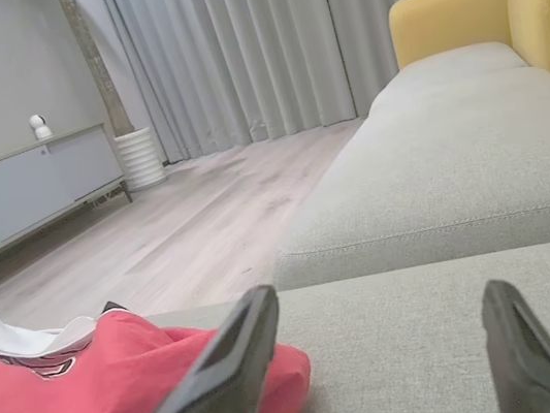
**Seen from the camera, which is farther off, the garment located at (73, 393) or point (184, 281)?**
point (184, 281)

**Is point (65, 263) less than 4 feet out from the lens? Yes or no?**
no

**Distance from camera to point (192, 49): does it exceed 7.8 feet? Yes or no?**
yes

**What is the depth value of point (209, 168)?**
12.1 feet

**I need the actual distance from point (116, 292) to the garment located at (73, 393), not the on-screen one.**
5.5 feet

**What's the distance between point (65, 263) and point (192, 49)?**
7.3 feet

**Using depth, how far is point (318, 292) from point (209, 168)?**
10.8 feet

